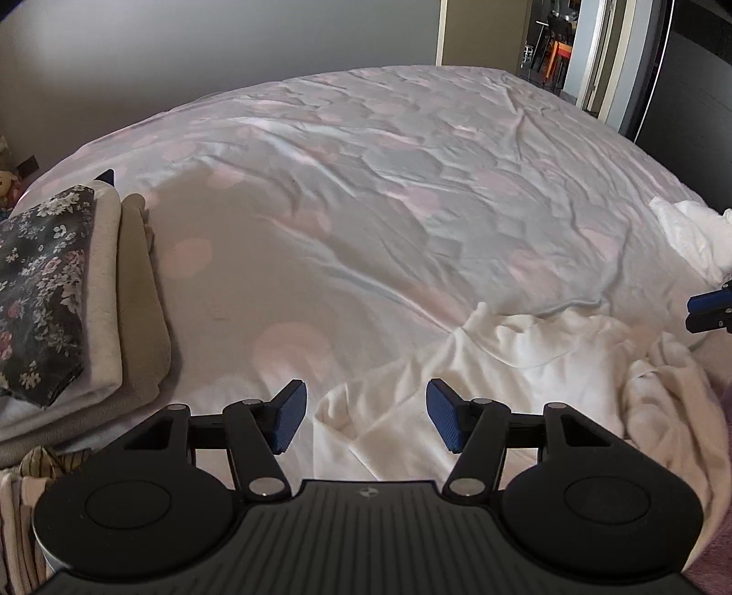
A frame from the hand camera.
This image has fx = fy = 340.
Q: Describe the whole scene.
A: A bed with a wrinkled, pale, pink-spotted cover fills most of the view, with a pile of folded fabric on the left and crumpled white and cream cloth in front and to the right. A black gripper with two blue-tipped fingers reaches in from the bottom, and a plain wall and a doorway are in the background.
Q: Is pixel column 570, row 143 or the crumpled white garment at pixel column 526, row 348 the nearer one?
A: crumpled white garment at pixel column 526, row 348
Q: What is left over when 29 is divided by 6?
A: A remainder of 5
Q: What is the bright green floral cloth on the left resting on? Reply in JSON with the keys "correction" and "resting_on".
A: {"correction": "The floral cloth is black or dark, not bright green.", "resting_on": "a stack of folded white and tan cloth"}
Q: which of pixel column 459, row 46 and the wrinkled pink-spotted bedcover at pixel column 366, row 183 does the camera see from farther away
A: pixel column 459, row 46
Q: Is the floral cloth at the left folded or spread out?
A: The floral cloth is folded and sits on a stack.
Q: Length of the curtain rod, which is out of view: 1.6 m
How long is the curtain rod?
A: The curtain rod is 1.6 m long.
